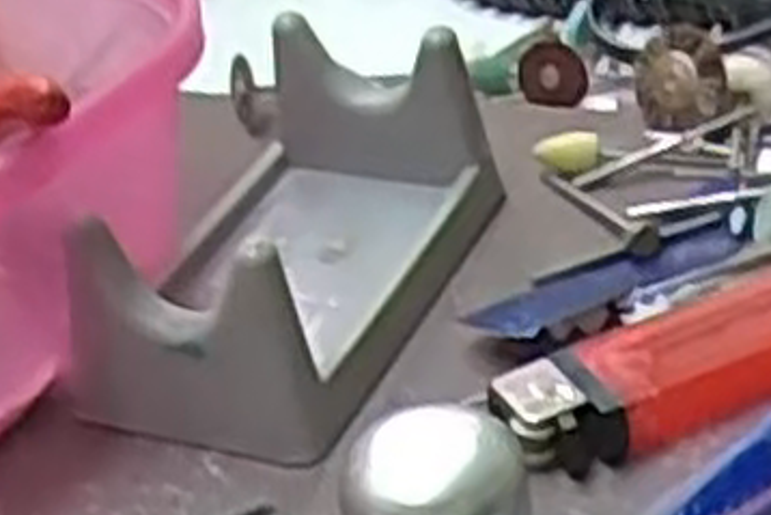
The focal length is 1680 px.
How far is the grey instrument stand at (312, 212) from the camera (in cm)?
33.4
